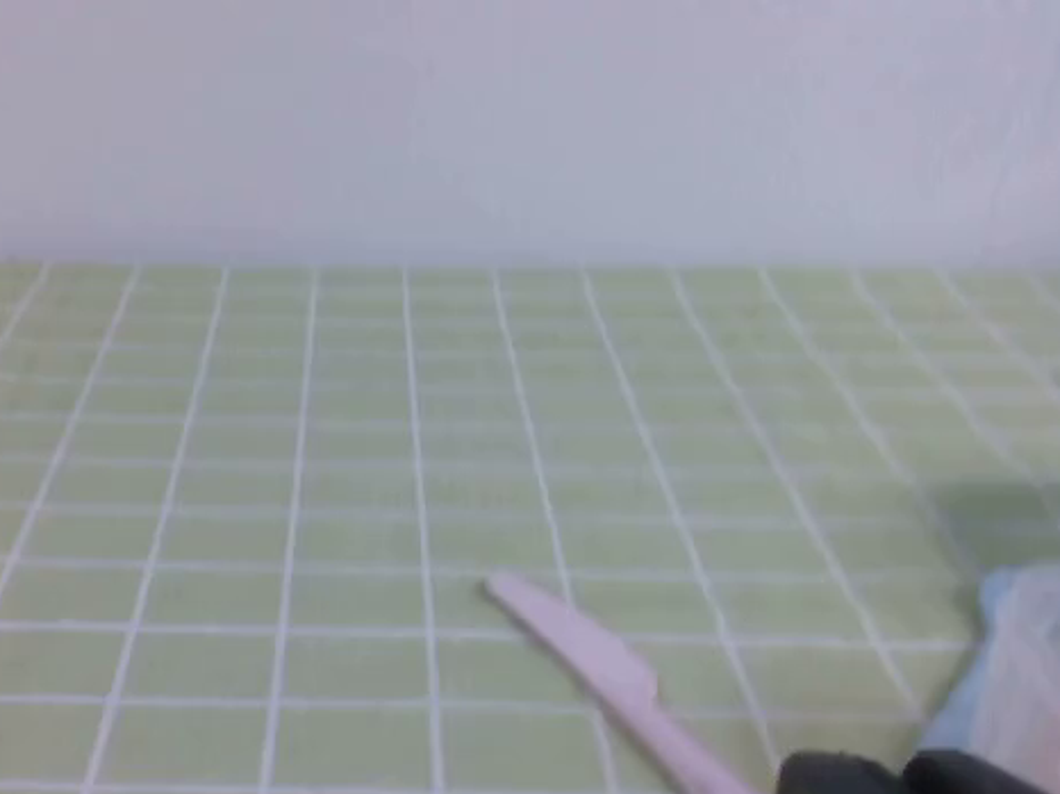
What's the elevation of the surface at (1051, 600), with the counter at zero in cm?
6 cm.
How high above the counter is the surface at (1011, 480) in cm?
0 cm.
